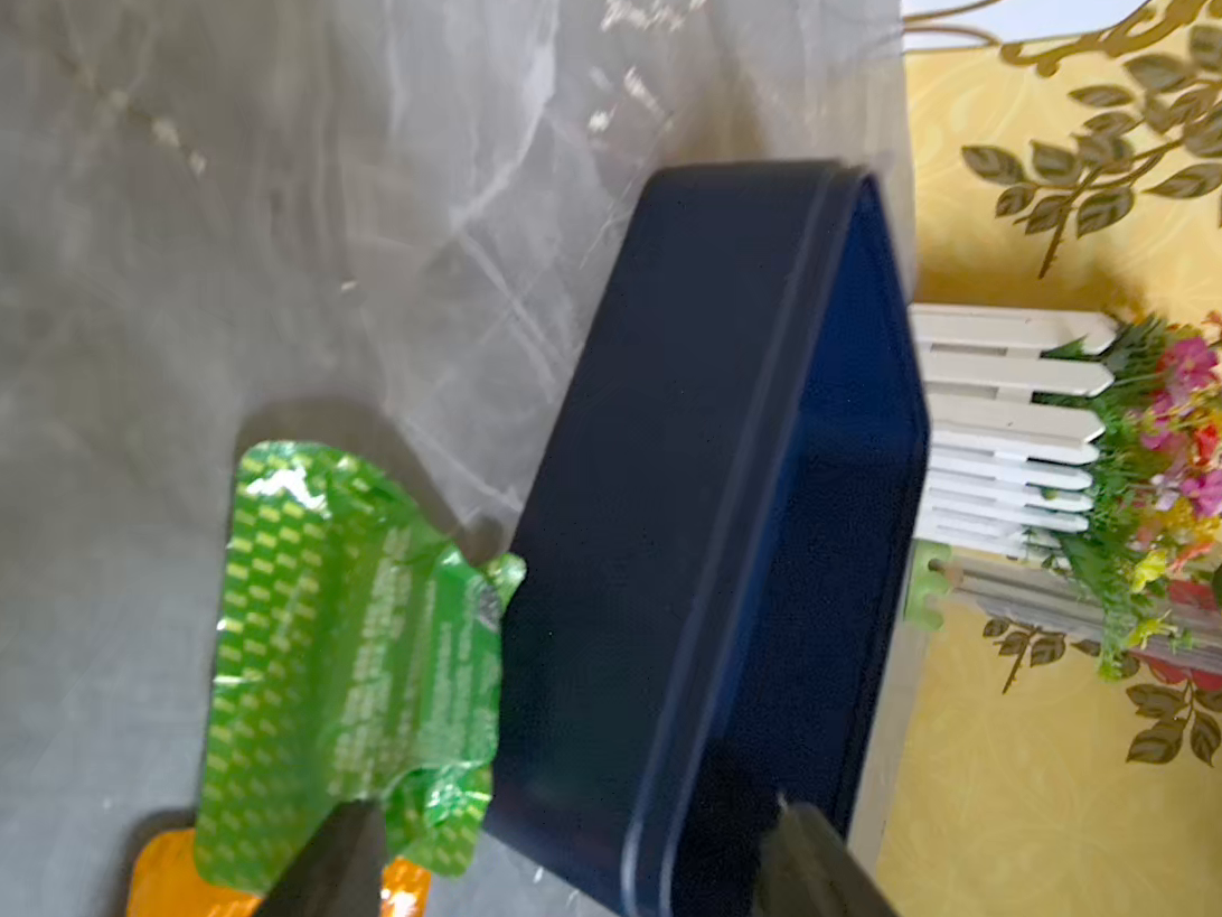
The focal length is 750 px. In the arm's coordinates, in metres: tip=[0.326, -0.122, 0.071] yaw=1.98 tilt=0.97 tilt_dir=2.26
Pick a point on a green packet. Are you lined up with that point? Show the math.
Green packet: pixel (351, 665)
Spot straight below the gripper: (332, 718)
Error right in the image ~ 0.006 m
Error up in the image ~ 0.005 m
Image right, in the arm's axes = (cos(yaw), sin(yaw)) = (cos(1.98), sin(1.98)) = (-0.398, 0.917)
Image up, in the arm's axes = (-sin(yaw), cos(yaw)) = (-0.917, -0.398)
Move = error right * image right + error up * image up = 0.006 * (-0.398, 0.917) + 0.005 * (-0.917, -0.398) = (-0.007, 0.004) m
Target = tip + move = (0.326, -0.122) + (-0.007, 0.004) = (0.319, -0.118) m
Distance to move = sqrt((-0.007)**2 + 0.004**2) = 0.008 m
Lined up (within 0.02 m)? 0.008 < 0.02, so yes
